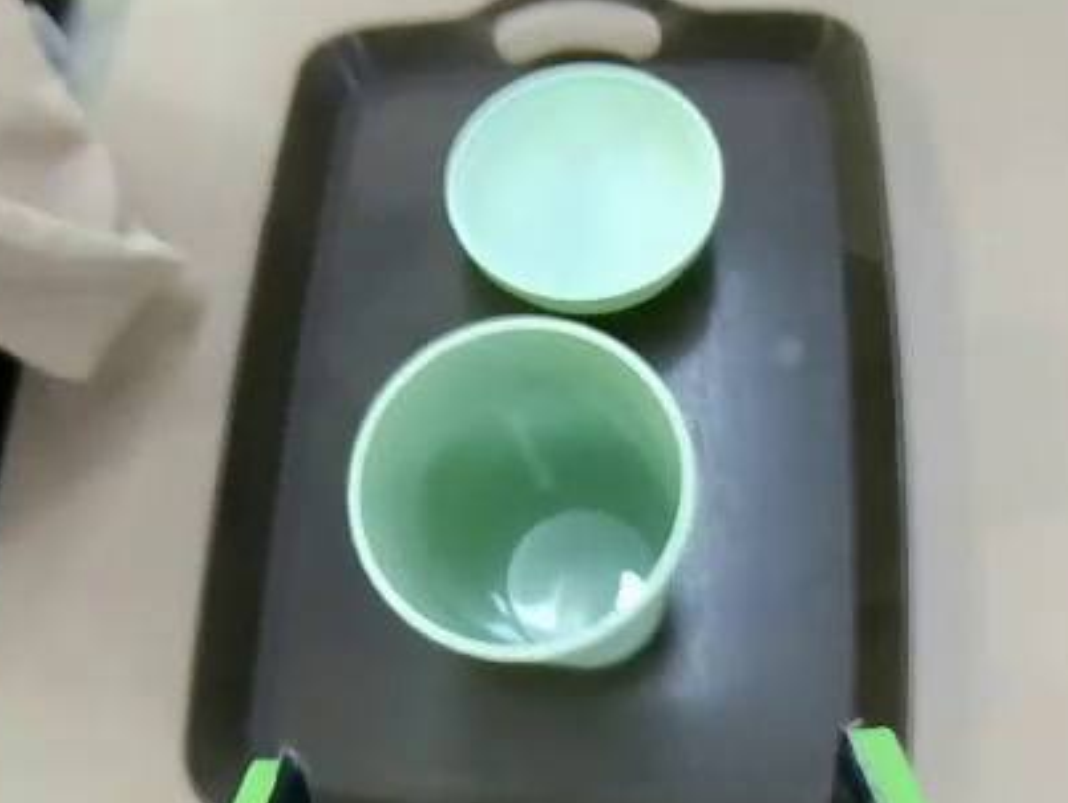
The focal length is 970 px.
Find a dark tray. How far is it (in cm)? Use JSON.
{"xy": [700, 745], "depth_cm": 36.2}
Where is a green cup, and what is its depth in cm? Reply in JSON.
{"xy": [522, 474], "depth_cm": 34.1}
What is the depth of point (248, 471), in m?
0.415
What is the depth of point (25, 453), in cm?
45.9
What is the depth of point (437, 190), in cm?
45.6
